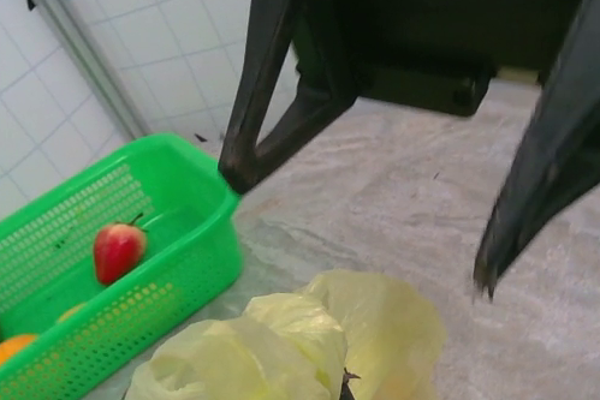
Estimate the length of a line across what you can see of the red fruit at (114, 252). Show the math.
Physical size ≈ 5.9 cm
Edges: (94, 259), (145, 242)
Size in pixels = √((145 - 94)² + (259 - 242)²) = 54 px
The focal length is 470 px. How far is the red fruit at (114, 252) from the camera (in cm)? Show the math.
Distance from the camera = focal length × physical size / size in pixels = 470 × 5.9 / 54 = 51.4 cm
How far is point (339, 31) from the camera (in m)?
0.174
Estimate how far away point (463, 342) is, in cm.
35.4
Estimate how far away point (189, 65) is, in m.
0.746
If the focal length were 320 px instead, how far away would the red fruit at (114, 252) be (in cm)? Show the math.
Distance from the camera = focal length × physical size / size in pixels = 320 × 5.9 / 54 = 35.0 cm
